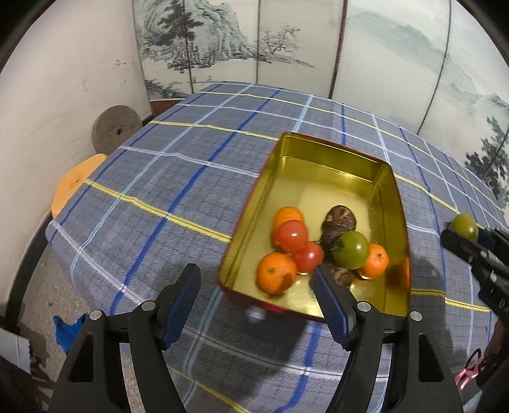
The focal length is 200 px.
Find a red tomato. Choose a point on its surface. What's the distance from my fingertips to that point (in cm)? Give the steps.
Where the fingertips would meet: at (254, 265), depth ≈ 13.1 cm
Red tomato: at (290, 235), depth ≈ 16.5 cm
Forward = object depth − fingertip depth = 16.5 − 13.1 = 3.4 cm
Right of the fingertips ≈ 3.1 cm
Down from the fingertips ≈ -1.7 cm
Total distance = √(forward² + right² + down²) = √(3.4² + 3.1² + (-1.7)²) = 4.9 cm
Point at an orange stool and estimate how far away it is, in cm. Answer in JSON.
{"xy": [91, 166], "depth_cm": 54.9}
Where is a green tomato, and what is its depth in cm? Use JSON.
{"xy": [352, 251], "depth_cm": 15.7}
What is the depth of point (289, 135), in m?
0.267
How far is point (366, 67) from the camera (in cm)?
56.6
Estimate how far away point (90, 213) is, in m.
0.232
